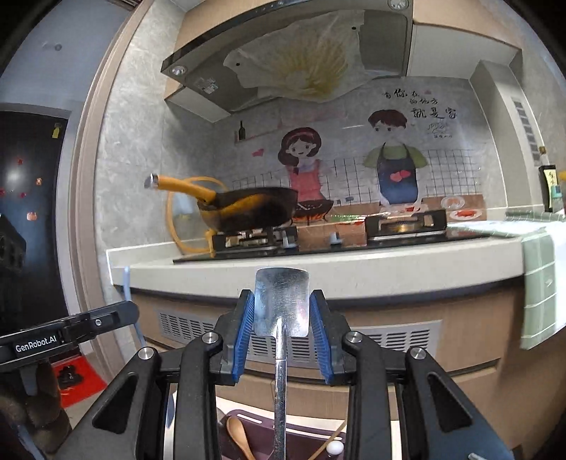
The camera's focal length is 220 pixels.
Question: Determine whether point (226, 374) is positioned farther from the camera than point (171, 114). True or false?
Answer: False.

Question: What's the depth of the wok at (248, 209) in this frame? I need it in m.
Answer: 0.538

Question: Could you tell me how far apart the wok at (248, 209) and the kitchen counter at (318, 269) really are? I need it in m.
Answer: 0.315

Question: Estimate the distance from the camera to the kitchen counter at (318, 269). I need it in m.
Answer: 0.276

